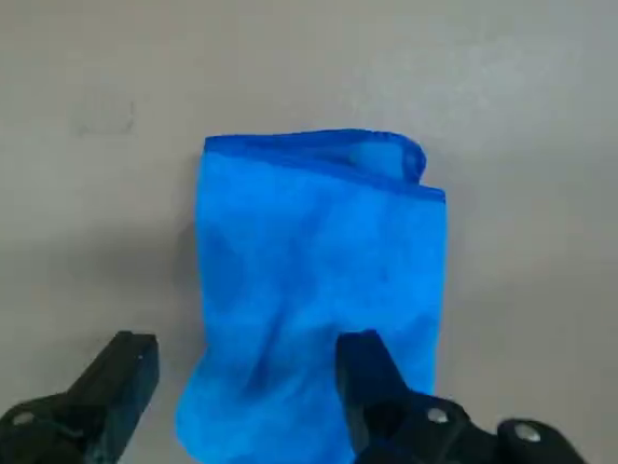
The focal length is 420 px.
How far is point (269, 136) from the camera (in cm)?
17.7
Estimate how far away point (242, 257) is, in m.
0.166
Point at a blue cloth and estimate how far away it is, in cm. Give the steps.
Position in the image: (315, 290)
Edges: (202, 289), (440, 311)
Size in pixels = √((440 − 202)² + (311 − 289)²) = 239 px
Real size ≈ 9.8 cm
Distance from the camera = focal length × real size / size in pixels = 420 × 9.8 / 239 = 17.2 cm
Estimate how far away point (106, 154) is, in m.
0.205
